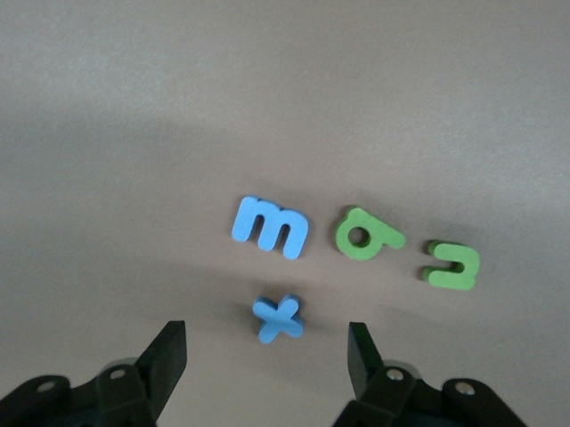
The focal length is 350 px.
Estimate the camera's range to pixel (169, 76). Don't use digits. seventeen centimetres
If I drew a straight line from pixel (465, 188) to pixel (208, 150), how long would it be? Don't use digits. thirteen centimetres
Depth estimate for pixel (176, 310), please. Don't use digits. nineteen centimetres
